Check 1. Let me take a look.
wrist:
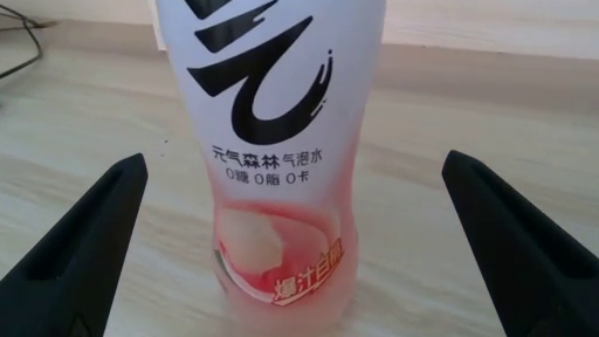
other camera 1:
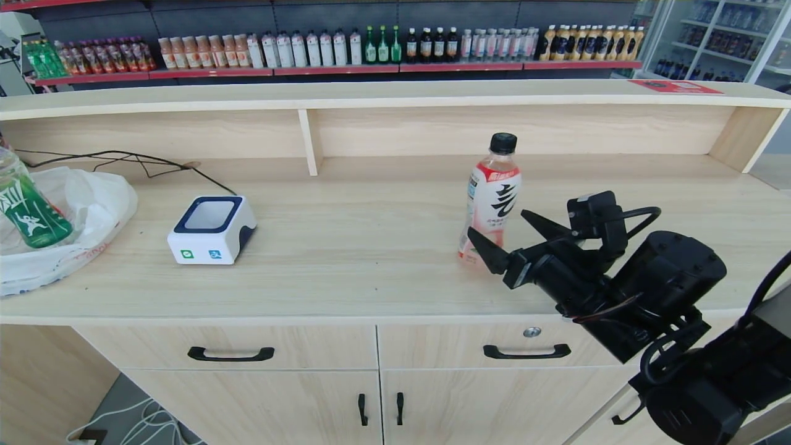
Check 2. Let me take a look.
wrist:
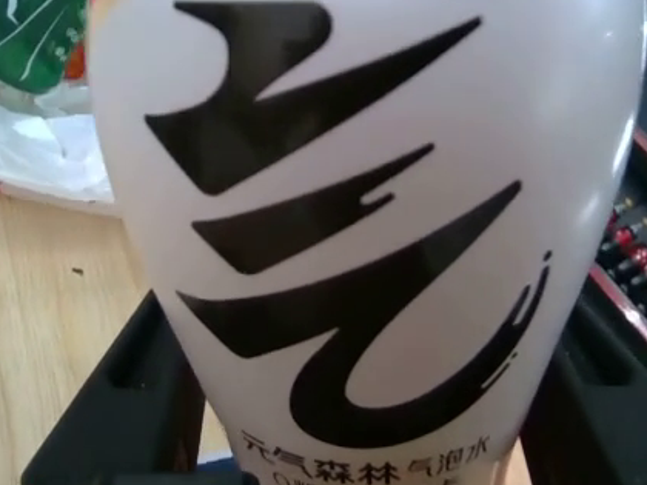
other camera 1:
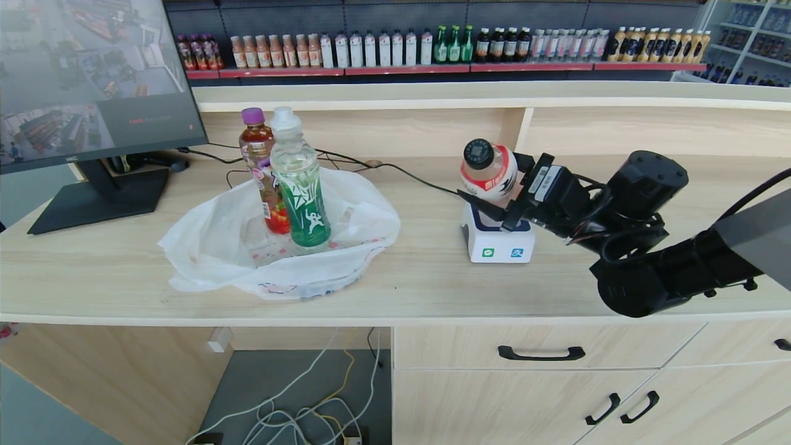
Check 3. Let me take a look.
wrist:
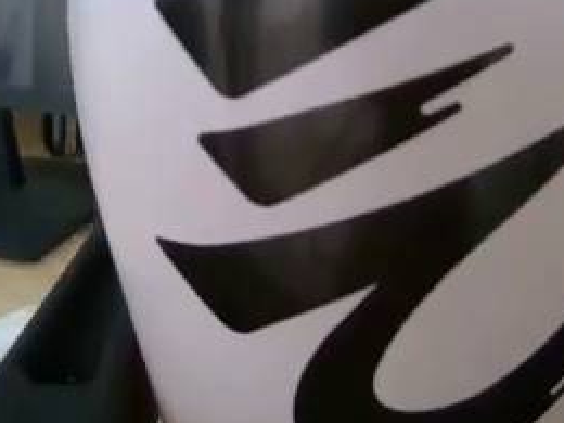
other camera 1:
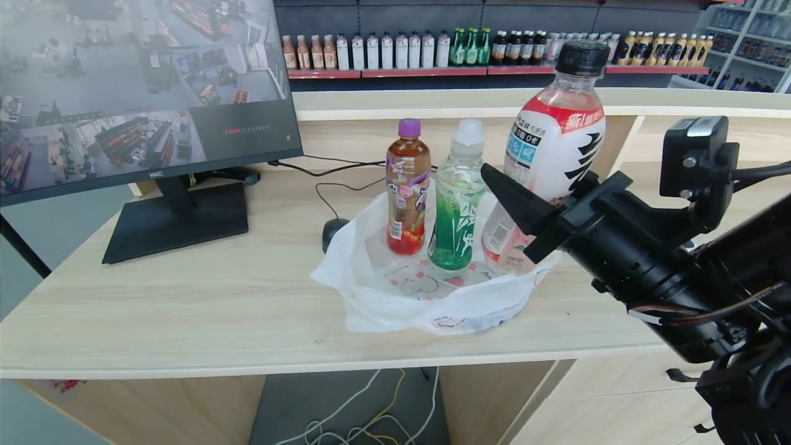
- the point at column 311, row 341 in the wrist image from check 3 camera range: 67mm
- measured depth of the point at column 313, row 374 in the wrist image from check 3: 69mm
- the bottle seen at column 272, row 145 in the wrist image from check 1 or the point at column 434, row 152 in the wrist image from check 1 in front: the bottle seen at column 272, row 145 in the wrist image from check 1
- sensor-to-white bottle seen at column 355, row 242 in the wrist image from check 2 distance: 58mm
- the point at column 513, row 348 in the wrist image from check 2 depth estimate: 69mm
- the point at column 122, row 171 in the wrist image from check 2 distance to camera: 62mm
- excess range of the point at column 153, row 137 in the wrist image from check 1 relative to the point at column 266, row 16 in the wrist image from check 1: 247mm
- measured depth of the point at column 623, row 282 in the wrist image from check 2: 1765mm
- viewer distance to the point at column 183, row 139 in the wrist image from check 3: 61mm
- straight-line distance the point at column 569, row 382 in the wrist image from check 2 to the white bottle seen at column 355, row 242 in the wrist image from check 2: 46mm
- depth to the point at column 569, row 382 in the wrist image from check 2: 79mm
